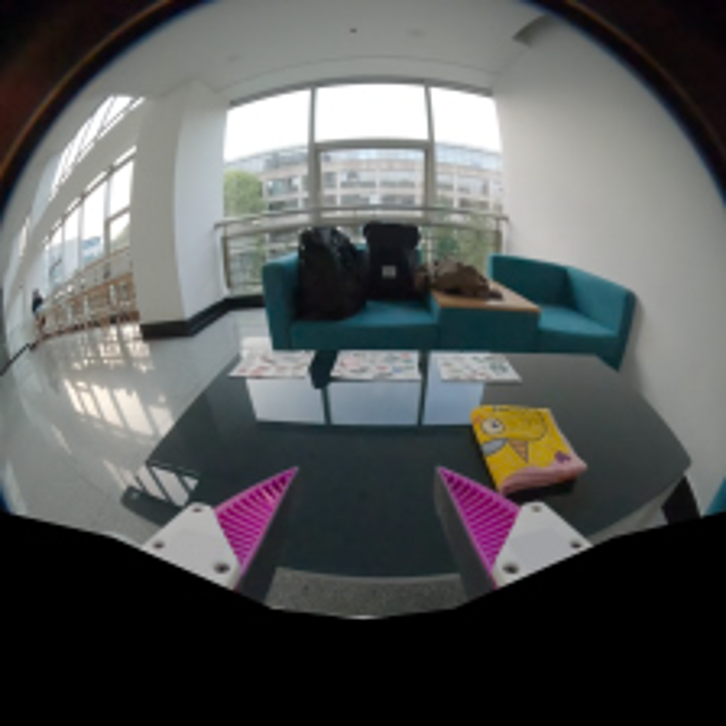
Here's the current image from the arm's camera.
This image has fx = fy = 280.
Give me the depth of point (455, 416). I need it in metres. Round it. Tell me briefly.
The distance between the lens and point (455, 416) is 0.52 m.
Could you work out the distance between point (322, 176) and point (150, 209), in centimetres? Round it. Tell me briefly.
The segment joining point (322, 176) and point (150, 209) has a length of 195 cm.
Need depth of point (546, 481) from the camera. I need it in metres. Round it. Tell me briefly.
The range from the camera to point (546, 481) is 0.33 m.
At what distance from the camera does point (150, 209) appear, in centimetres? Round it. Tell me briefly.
Relative to the camera, point (150, 209) sits at a depth of 189 cm.
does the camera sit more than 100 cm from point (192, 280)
Yes
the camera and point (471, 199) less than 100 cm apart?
No
